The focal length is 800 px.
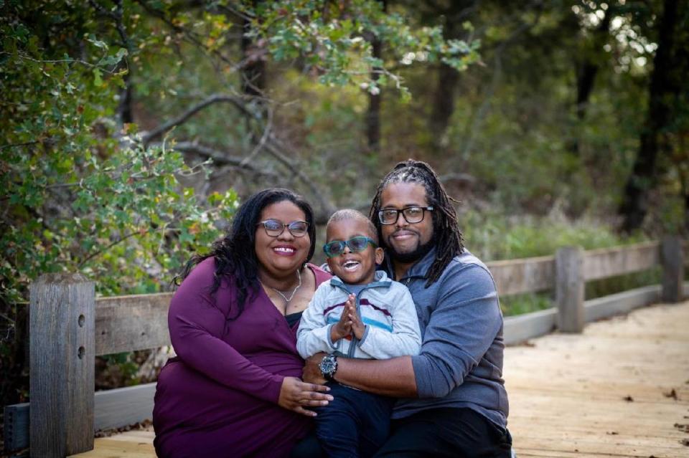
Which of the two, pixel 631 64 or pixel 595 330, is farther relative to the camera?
pixel 631 64

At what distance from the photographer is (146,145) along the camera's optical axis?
803 centimetres

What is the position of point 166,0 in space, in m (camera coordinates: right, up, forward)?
(-1.33, 1.71, 5.97)

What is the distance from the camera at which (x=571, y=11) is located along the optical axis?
1532cm

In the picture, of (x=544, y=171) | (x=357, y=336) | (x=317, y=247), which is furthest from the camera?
(x=544, y=171)

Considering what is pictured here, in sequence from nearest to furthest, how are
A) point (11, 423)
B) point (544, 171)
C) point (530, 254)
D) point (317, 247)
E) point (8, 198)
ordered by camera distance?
point (11, 423) < point (8, 198) < point (317, 247) < point (530, 254) < point (544, 171)

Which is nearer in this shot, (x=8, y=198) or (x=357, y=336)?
(x=357, y=336)

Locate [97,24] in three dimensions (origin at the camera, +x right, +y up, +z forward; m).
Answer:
(-1.78, 1.48, 5.76)

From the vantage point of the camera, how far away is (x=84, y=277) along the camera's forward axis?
3.95 m

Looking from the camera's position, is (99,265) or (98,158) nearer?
(99,265)

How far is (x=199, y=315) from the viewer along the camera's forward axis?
3318 millimetres

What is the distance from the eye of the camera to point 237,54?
37.7 feet

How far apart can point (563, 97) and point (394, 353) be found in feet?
67.6

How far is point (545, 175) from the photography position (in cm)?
1711

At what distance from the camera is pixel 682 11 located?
38.3 feet

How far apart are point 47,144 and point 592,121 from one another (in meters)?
13.8

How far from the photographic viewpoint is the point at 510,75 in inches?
676

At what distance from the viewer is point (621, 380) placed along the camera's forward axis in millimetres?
6375

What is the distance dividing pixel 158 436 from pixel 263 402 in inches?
19.7

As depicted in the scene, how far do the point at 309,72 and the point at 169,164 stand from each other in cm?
255

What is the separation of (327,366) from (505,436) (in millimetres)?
857

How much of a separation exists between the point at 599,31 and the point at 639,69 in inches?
195

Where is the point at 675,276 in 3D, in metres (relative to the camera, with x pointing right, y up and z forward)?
(4.78, -0.68, 11.53)
